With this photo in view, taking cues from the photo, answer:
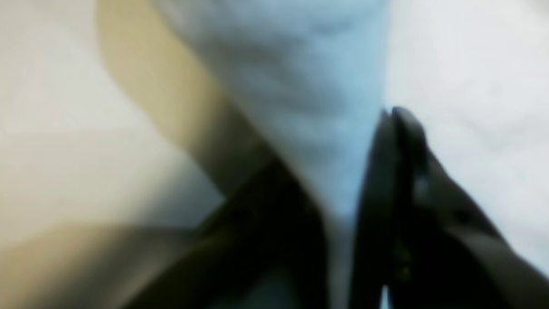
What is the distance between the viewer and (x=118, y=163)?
0.408 feet

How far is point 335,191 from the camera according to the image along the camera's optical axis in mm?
99

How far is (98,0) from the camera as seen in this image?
0.12 meters

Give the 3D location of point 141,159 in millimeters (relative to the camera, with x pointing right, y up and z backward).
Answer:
(-30, -1, -125)

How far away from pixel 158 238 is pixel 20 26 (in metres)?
0.06

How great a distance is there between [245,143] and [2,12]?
58mm

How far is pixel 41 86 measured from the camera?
121mm

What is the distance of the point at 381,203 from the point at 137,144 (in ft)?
0.20

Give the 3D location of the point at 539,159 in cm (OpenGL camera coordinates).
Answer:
(7.8, -0.1, -13.3)

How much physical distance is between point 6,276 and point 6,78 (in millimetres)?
45

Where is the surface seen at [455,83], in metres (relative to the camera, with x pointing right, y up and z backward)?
(0.049, 0.019, -0.127)

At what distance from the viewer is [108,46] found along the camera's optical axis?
122 millimetres

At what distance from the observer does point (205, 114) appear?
125 mm

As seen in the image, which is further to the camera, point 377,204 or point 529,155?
point 529,155

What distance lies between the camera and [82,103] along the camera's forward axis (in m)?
0.12

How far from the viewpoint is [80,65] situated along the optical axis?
4.78 inches

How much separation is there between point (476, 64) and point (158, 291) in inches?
3.94

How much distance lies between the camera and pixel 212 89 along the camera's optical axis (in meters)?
0.12
